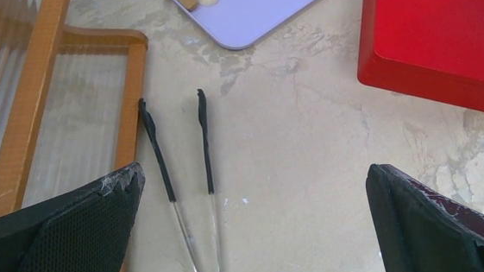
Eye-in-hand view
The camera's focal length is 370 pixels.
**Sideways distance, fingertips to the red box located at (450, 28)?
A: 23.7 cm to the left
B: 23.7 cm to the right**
B

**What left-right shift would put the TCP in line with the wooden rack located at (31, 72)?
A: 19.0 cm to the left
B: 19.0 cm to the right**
A

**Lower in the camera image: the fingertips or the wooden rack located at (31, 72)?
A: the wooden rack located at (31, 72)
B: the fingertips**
B

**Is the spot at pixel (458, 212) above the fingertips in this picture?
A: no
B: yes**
A

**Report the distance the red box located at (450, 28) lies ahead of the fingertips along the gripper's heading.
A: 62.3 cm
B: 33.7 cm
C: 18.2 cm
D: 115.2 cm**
B

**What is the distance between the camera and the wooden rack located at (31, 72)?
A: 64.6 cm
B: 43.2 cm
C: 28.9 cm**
C

